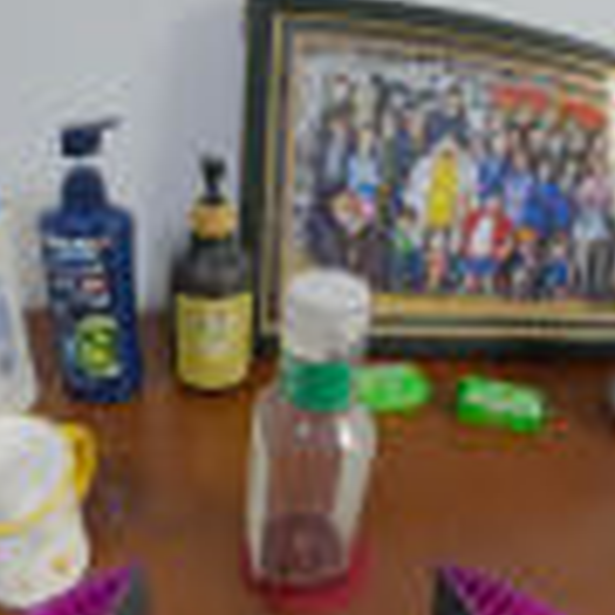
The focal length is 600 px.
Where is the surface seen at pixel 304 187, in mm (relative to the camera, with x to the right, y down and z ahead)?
(-3, -110, 541)

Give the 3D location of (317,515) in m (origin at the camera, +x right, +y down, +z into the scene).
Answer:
(0.006, 0.110, 0.304)

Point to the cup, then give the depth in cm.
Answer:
(3, 502), 34.4 cm

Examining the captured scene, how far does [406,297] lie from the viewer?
23.30 inches

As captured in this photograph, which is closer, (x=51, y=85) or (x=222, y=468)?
(x=222, y=468)

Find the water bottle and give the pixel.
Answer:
[310,481]

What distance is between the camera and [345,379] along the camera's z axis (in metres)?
0.277

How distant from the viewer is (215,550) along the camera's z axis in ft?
1.234

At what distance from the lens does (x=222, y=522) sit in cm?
39.8

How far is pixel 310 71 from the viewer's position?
1.676 ft

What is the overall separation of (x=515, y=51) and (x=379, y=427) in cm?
38.0

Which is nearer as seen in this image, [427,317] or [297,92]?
[297,92]

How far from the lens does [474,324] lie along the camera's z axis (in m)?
0.608

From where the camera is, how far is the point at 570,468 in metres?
0.478

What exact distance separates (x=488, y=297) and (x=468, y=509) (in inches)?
9.86

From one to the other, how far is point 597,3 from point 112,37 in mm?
527

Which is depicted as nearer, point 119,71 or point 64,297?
point 64,297

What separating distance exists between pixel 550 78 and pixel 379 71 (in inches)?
7.06

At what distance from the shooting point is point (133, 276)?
1.541ft
